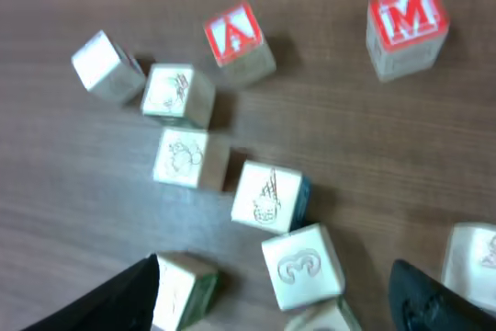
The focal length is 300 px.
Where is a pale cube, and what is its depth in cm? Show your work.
Pixel: (308, 279)
Edges: (292, 232), (315, 302)
Apparent span = √((315 − 292)² + (302 − 232)²) = 74 px
True span ≈ 3.2 cm
Distance = focal length × true span / apparent span = 300 × 3.2 / 74 = 13.0 cm
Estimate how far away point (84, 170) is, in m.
0.22
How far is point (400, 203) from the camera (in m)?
0.16
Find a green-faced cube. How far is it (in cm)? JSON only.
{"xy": [189, 277], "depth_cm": 14.7}
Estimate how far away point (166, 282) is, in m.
0.15
